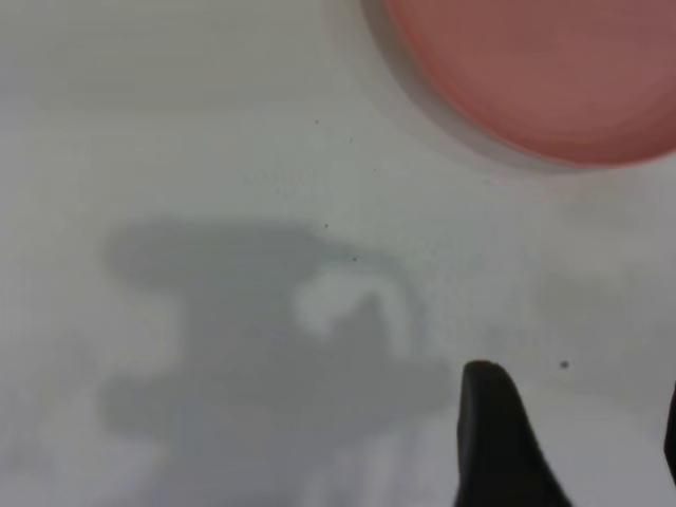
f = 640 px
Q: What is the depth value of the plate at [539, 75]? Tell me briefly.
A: From the lens, the plate at [539, 75] is about 0.316 metres away.
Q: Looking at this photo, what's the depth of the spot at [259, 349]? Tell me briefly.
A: The distance from the camera to the spot at [259, 349] is 0.291 metres.
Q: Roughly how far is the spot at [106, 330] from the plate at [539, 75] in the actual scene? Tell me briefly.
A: The real-world distance between the spot at [106, 330] and the plate at [539, 75] is approximately 0.233 metres.
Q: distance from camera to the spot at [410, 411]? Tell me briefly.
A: The camera sees the spot at [410, 411] at a depth of 0.303 metres.
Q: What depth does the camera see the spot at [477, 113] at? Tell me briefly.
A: The distance from the camera to the spot at [477, 113] is 0.306 metres.
